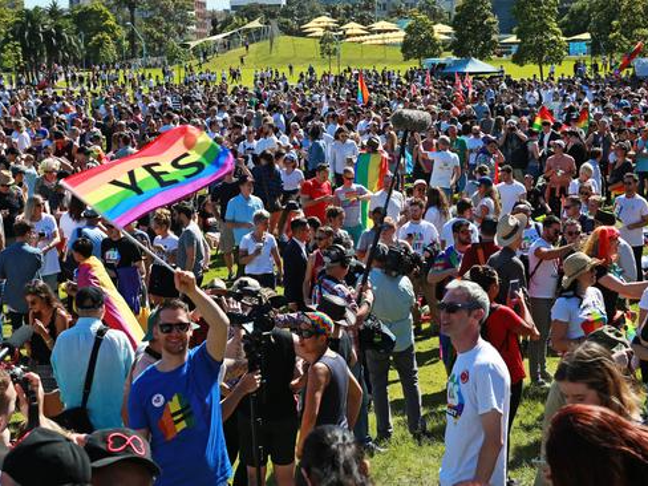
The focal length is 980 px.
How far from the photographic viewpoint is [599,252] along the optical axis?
28.3ft

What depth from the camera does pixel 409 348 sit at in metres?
8.19

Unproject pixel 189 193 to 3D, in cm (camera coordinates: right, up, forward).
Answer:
(-74, 27, 541)

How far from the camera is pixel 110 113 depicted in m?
28.0

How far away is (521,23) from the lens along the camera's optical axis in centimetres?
5777

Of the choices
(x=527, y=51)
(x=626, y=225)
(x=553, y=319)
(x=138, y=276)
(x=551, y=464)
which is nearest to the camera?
(x=551, y=464)

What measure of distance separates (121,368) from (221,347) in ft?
4.45

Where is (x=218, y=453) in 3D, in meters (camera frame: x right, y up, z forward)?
(-0.54, -1.07, 4.98)

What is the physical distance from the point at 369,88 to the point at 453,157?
2765cm

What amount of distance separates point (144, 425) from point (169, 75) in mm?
63166

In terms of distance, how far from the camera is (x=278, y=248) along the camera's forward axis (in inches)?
483

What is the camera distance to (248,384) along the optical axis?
5.37m

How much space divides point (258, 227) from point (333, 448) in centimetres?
785

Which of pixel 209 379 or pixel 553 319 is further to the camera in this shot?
pixel 553 319

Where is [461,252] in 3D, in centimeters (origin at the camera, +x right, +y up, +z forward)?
(138, -10, 994)

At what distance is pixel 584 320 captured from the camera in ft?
23.9

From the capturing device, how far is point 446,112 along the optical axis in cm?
2331

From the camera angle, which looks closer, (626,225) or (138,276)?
(138,276)

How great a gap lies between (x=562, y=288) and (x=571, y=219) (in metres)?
2.23

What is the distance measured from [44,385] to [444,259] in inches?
180

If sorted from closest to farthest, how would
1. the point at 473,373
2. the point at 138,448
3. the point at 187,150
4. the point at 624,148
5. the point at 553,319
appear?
the point at 138,448, the point at 473,373, the point at 187,150, the point at 553,319, the point at 624,148

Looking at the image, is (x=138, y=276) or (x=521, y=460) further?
(x=138, y=276)

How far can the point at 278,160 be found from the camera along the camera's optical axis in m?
16.3
